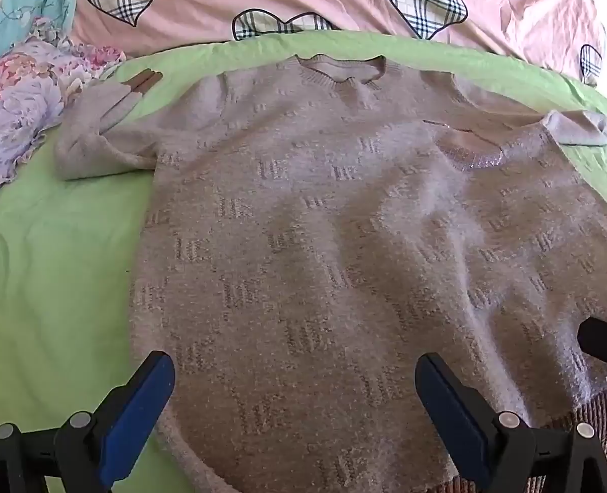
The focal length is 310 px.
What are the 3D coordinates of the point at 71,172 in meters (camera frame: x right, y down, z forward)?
(-0.256, -0.088, 0.269)

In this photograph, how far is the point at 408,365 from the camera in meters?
0.151

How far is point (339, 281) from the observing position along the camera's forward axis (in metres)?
0.187

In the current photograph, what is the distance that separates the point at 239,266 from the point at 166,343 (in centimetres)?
6.7

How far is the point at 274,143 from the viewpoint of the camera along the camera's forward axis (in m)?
0.277

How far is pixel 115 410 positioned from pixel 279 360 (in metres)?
0.099

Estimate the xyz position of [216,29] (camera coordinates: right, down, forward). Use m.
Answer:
(-0.168, -0.434, 0.493)

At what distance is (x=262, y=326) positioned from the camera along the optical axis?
0.549ft

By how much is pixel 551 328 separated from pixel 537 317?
14mm

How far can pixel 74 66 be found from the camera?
16.51 inches

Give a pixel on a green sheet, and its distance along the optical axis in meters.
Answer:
[34, 282], 0.187 meters

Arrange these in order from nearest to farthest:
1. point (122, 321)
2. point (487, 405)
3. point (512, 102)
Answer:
point (487, 405)
point (122, 321)
point (512, 102)

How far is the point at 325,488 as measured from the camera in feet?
0.375

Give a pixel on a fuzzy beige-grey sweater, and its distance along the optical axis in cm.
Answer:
[351,241], 20.8 cm

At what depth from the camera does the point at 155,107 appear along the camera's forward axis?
371 millimetres

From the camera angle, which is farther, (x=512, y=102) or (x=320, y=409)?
(x=512, y=102)

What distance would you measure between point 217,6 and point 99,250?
0.522 m

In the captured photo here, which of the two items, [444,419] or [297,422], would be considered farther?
[297,422]

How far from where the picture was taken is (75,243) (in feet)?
0.709
